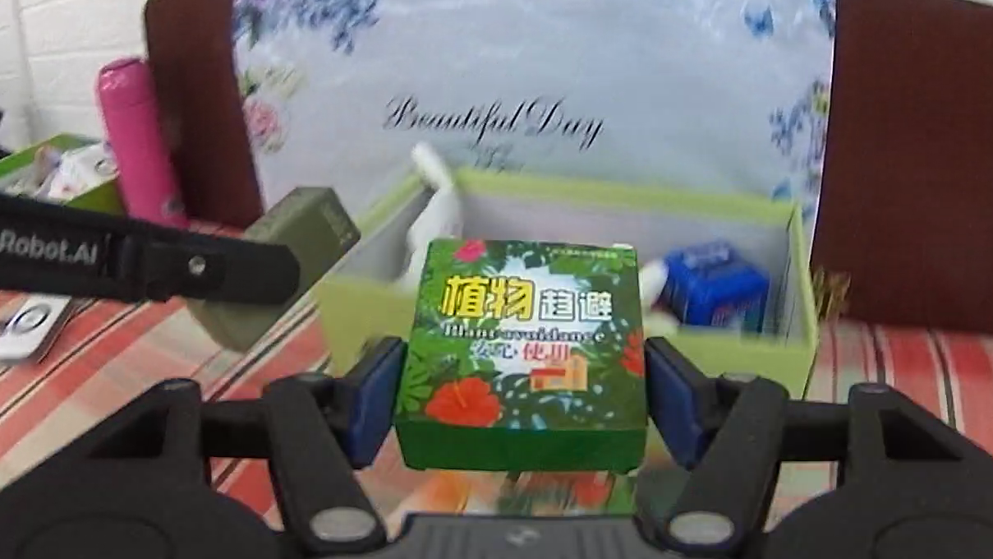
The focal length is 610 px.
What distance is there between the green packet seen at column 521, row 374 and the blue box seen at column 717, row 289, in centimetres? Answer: 26.3
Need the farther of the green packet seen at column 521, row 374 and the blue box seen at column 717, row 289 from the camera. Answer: blue box
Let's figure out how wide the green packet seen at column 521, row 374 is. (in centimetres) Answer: 5.2
